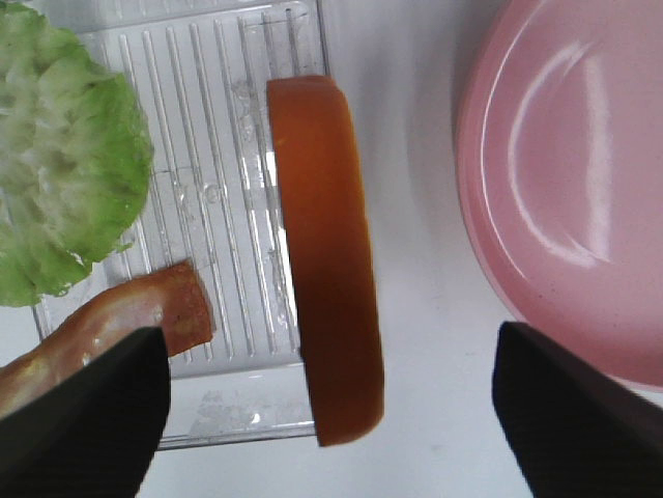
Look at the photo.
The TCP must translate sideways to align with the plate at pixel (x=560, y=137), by 105 millimeters to the right.
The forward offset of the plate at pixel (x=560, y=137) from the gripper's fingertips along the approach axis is 126 millimeters.
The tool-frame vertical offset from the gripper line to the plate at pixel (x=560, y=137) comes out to 28 millimeters up.
